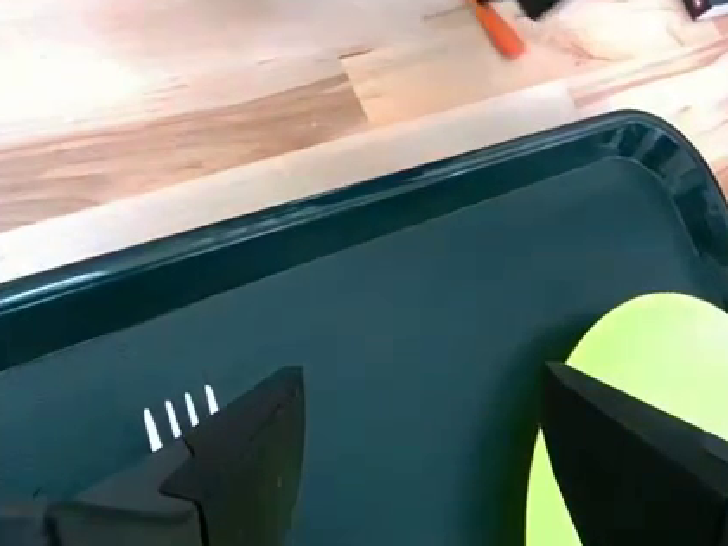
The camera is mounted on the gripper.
If you measured from the camera, how much farther would the tray located at (x=469, y=304) be than pixel (x=332, y=203), in centimeters? Leave out the unit. 4.1
Next: pixel (x=339, y=168) or pixel (x=14, y=311), which is closer to the camera? pixel (x=14, y=311)
dist the tray located at (x=469, y=304) to pixel (x=332, y=203), in centimeters? Leave out the unit. 8.5
How far off is pixel (x=267, y=500) from whoever took this picture, in centimeters? Leave out the unit. 7.8
Estimate depth: pixel (x=447, y=313). Report lengths in centimeters. Leave out the unit. 25.5
